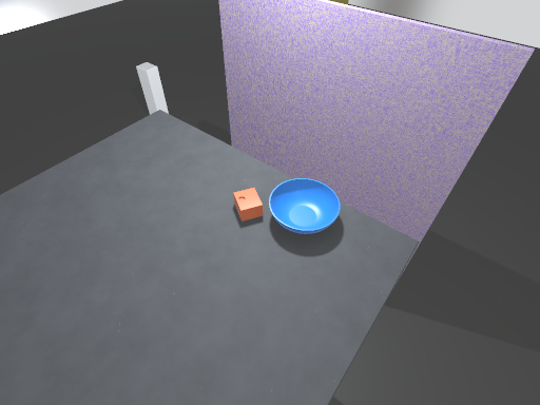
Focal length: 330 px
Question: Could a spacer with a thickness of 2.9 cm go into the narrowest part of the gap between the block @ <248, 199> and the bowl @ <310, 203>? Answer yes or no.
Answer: no

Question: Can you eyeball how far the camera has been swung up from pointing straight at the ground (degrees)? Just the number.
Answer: 43

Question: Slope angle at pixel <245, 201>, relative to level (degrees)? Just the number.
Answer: 4

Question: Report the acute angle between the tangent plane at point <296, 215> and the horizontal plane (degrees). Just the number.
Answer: 0

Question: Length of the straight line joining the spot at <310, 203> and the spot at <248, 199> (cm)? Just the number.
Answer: 16.1

